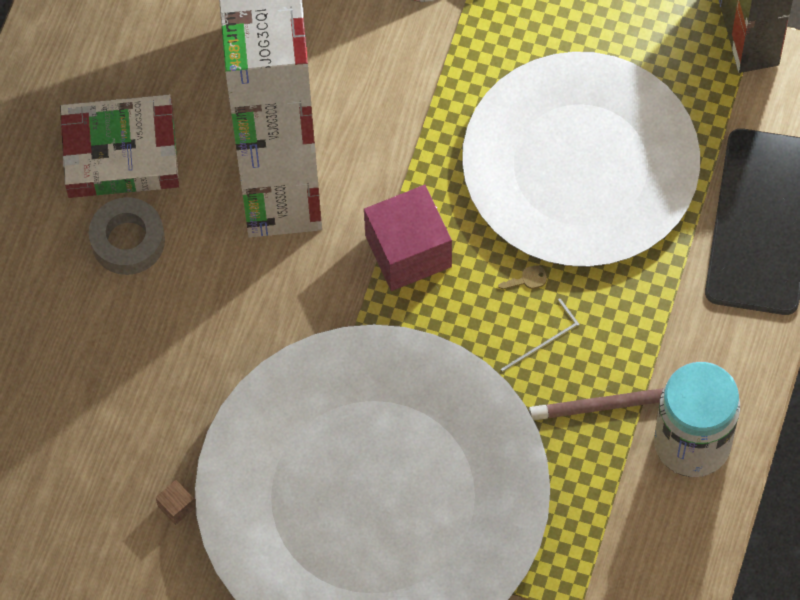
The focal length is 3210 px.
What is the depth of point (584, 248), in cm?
252.7
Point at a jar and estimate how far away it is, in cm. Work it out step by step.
Pixel: (697, 419)
Edge pixels: (658, 411), (735, 427)
Size in pixels = √((735 − 658)² + (427 − 411)²) = 79 px
Actual size ≈ 5.8 cm
Distance from the camera = focal length × actual size ÷ size in pixels = 3210 × 5.8 ÷ 79 = 235.7 cm
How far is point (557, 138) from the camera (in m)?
2.575
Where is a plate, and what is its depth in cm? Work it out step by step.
Pixel: (581, 158)
Edge pixels: (463, 159), (699, 159)
Size in pixels = 699 − 463 = 236 px
Actual size ≈ 18.7 cm
Distance from the camera = focal length × actual size ÷ size in pixels = 3210 × 18.7 ÷ 236 = 254.4 cm
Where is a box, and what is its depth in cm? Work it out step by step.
Pixel: (271, 114)
Edge pixels: (232, 119), (311, 111)
Size in pixels = √((311 − 232)² + (119 − 111)²) = 79 px
Actual size ≈ 5.8 cm
Distance from the camera = focal length × actual size ÷ size in pixels = 3210 × 5.8 ÷ 79 = 235.7 cm
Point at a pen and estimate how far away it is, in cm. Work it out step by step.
Pixel: (596, 404)
Edge pixels: (530, 413), (660, 395)
Size in pixels = √((660 − 530)² + (413 − 395)²) = 131 px
Actual size ≈ 10.1 cm
Distance from the camera = focal length × actual size ÷ size in pixels = 3210 × 10.1 ÷ 131 = 247.5 cm
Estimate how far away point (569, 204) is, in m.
2.552
